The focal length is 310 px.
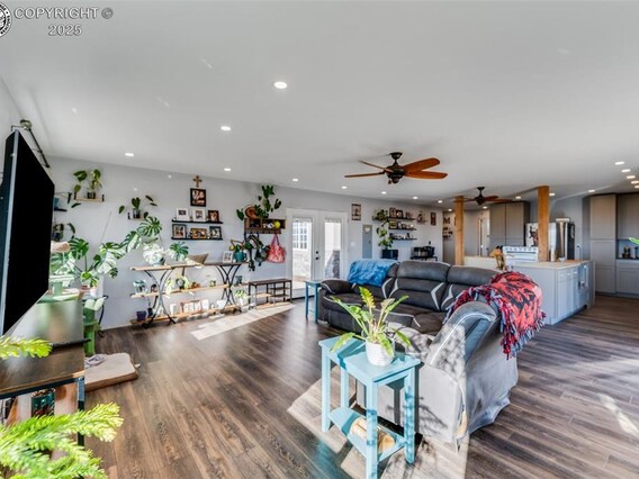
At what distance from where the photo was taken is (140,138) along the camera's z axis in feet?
11.6

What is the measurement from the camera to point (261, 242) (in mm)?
6241

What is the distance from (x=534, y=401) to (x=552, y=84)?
2515mm

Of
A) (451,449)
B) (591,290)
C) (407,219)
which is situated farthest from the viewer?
(407,219)

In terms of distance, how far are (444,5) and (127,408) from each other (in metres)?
3.51

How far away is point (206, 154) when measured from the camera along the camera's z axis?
4.17 meters

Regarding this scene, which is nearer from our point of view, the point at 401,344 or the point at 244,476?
the point at 244,476

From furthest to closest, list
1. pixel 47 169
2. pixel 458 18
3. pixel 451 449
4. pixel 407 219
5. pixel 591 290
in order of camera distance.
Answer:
pixel 407 219, pixel 591 290, pixel 47 169, pixel 451 449, pixel 458 18

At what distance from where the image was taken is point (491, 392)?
2263mm

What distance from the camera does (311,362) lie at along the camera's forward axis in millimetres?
3421

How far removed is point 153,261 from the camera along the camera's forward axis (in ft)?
15.8

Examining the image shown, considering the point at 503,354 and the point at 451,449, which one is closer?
the point at 451,449

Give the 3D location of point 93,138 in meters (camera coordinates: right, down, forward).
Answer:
(-2.52, -1.13, 3.58)

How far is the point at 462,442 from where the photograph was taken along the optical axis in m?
2.06

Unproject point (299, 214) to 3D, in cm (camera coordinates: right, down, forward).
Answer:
(-42, -56, 686)

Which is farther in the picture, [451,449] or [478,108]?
[478,108]

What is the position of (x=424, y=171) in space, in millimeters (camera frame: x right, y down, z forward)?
(1428, -919, 4135)

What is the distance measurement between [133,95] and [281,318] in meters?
3.77

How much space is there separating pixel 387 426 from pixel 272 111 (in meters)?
2.72

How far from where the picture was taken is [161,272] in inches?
206

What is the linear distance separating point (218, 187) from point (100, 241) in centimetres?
201

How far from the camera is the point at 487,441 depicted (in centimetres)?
206

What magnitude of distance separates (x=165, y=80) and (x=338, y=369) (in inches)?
118
